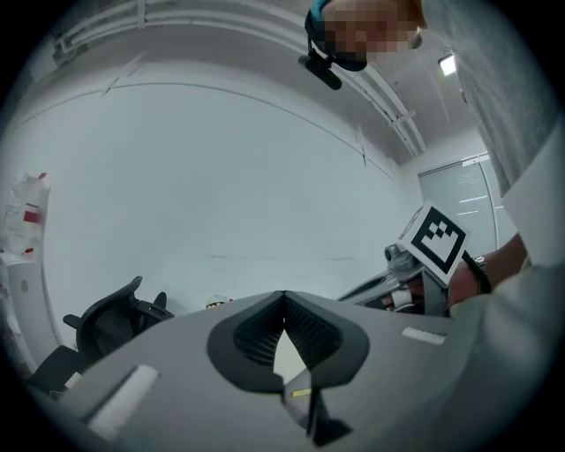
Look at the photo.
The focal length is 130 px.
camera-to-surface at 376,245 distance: 112.1 cm.
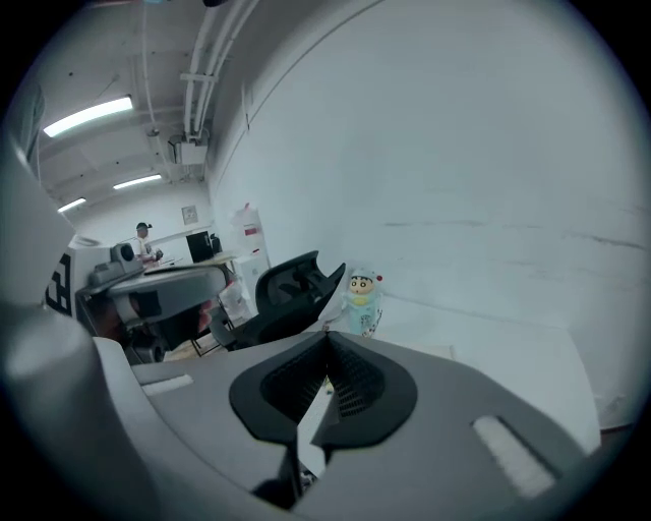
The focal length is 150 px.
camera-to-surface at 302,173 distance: 81.2 cm.
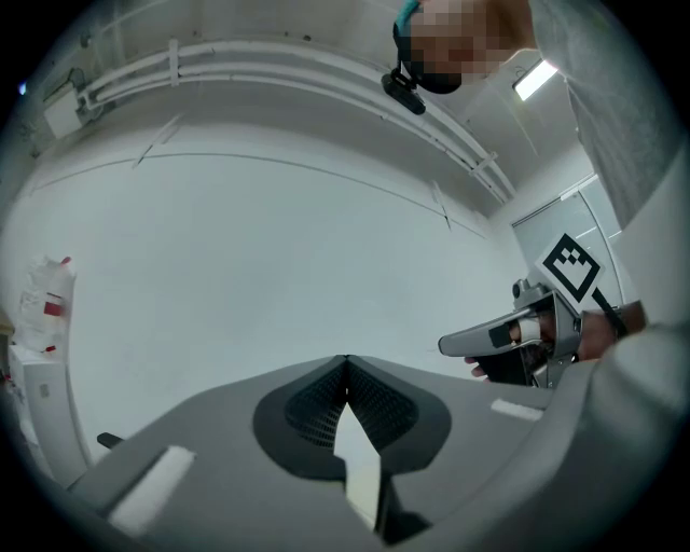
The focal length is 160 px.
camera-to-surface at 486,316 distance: 109.6 cm.
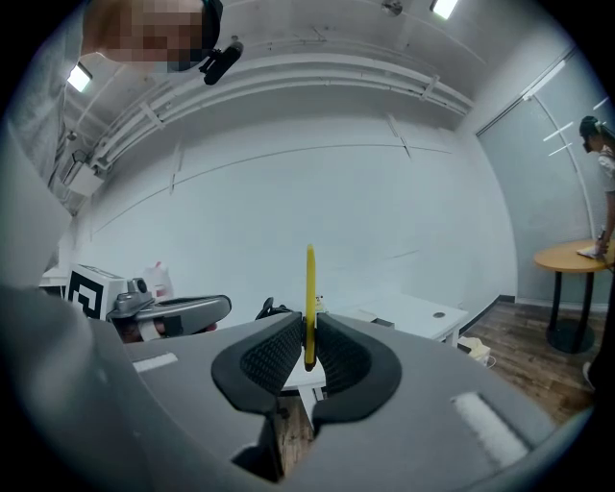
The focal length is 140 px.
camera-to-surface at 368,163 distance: 119.5 cm.
